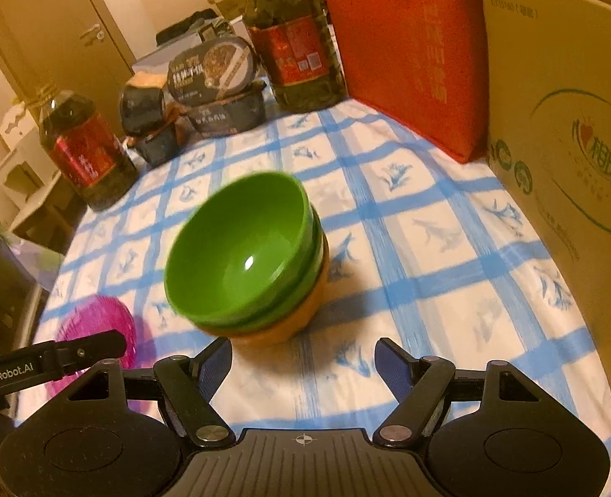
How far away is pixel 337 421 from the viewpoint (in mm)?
246

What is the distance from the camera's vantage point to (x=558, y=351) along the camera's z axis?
8.31 inches

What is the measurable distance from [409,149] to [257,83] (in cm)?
34.0

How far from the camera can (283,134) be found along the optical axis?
57.1 cm

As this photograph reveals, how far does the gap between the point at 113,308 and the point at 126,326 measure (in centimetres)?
5.2

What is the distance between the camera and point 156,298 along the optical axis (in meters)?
0.396

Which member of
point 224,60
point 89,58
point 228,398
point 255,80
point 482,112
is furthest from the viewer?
point 89,58

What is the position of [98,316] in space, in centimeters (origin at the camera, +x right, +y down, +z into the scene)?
(-29.8, 9.3, 37.0)

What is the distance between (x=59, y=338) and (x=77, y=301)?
126 mm

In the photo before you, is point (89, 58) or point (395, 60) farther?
point (89, 58)

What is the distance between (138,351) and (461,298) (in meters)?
0.387

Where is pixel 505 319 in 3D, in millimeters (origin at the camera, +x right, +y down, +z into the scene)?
(194, 66, 253)

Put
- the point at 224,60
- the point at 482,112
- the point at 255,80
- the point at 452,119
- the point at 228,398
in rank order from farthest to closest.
the point at 255,80 → the point at 224,60 → the point at 452,119 → the point at 482,112 → the point at 228,398

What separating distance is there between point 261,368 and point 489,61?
0.435 m

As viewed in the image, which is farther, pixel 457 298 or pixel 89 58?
pixel 89 58

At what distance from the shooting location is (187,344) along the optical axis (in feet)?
1.084

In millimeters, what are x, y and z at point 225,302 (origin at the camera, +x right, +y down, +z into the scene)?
(-81, 54, 306)

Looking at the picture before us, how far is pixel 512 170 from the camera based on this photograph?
0.325 m

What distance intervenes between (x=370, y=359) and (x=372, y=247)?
131 mm

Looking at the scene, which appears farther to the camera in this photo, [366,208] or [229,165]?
[229,165]

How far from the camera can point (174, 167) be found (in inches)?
24.60

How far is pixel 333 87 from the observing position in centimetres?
58.5

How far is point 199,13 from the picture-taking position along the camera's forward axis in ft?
4.038
